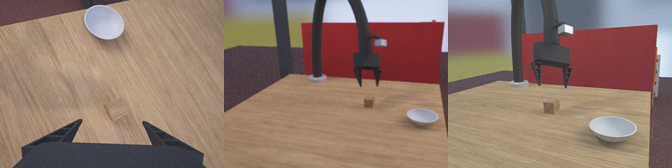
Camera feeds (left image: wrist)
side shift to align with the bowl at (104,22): left by 2.2 cm
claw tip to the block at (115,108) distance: 4.2 cm
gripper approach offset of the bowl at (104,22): 13.9 cm
